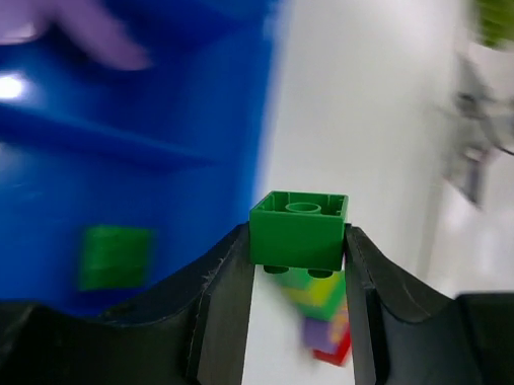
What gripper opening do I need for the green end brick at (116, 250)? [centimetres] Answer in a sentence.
The breadth of the green end brick at (116, 250) is about 3.3 centimetres.
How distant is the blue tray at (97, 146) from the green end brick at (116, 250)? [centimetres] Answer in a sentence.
Between the green end brick at (116, 250) and the blue tray at (97, 146), the distance is 5.4 centimetres.
